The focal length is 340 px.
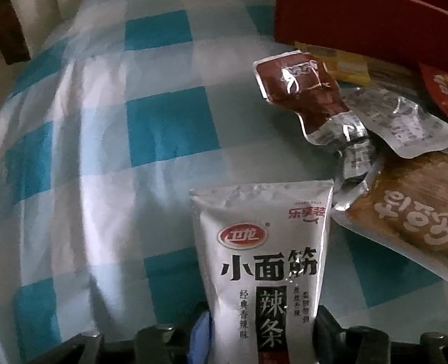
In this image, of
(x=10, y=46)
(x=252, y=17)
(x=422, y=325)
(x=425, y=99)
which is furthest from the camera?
(x=10, y=46)

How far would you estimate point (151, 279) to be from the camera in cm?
16.9

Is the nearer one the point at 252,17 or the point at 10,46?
the point at 252,17

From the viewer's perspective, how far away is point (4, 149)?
0.738 ft

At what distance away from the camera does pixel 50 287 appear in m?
0.17

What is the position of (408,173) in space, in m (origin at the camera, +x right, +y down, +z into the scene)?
(0.097, -0.007, 0.162)

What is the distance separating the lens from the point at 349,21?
0.748 feet

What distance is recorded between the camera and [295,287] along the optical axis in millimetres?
126

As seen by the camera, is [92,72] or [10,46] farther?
[10,46]

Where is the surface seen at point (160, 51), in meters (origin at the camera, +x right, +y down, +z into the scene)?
(-0.052, -0.105, 0.256)

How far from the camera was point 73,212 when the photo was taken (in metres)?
0.18

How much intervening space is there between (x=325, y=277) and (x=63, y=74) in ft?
0.79

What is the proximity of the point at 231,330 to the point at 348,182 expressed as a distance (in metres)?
0.10

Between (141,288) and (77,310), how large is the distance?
0.126 feet

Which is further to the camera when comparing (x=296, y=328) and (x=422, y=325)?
(x=422, y=325)

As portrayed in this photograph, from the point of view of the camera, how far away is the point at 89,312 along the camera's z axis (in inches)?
6.25

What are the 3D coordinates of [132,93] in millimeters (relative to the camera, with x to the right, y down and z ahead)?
(-64, -63, 231)

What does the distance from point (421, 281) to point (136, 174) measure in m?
0.18

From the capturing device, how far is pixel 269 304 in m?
0.13

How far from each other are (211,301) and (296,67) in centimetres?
15.1

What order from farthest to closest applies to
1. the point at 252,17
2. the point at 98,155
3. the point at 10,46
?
the point at 10,46
the point at 252,17
the point at 98,155

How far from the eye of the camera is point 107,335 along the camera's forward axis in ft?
0.50

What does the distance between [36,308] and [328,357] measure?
0.15m
